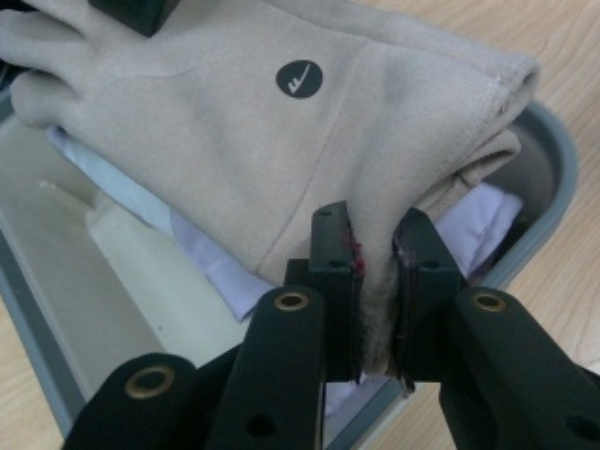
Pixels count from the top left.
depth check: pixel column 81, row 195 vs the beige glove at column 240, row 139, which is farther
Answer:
pixel column 81, row 195
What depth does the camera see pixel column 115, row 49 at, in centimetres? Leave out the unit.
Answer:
15.2
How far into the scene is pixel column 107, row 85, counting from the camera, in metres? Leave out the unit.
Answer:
0.150
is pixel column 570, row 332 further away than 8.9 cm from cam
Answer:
yes
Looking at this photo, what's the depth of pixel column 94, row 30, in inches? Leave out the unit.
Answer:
5.8
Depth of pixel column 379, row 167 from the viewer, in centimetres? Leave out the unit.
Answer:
9.7
